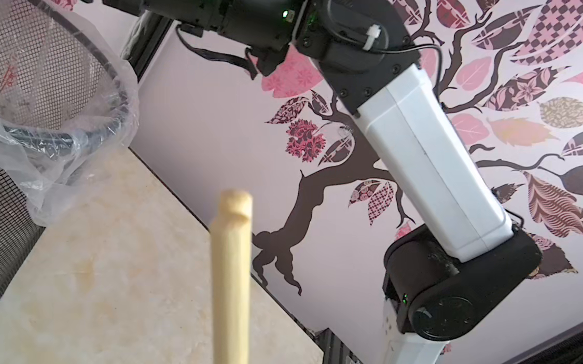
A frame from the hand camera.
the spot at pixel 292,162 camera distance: 80 cm
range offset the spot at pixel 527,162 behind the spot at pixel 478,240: 38 cm
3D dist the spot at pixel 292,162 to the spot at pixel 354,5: 55 cm
